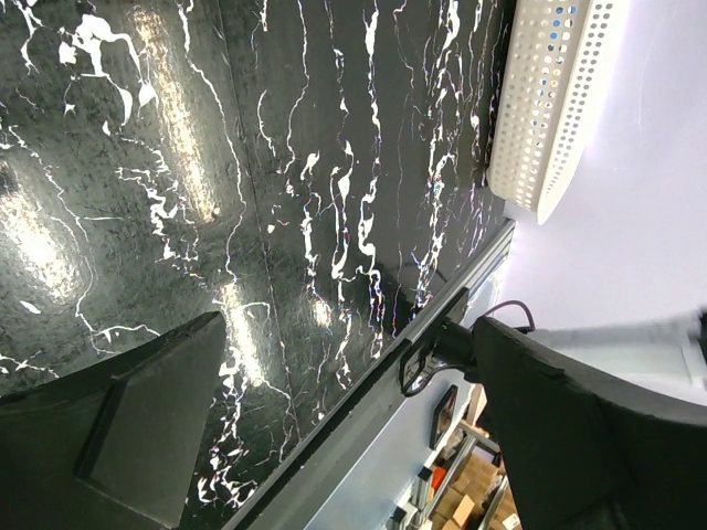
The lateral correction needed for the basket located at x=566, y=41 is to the right.
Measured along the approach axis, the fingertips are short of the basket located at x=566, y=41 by 378 millimetres.
